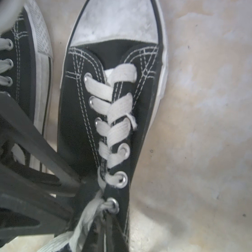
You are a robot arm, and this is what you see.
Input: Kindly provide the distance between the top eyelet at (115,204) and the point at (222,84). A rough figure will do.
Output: Approximately 12 centimeters.
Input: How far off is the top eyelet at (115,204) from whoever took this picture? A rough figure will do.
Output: Approximately 9 centimeters.
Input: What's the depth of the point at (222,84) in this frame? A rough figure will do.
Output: Approximately 13 centimeters.
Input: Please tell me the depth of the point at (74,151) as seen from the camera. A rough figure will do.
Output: Approximately 12 centimeters.
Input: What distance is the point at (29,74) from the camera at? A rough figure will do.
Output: Approximately 13 centimeters.
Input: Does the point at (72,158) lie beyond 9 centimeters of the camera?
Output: Yes.
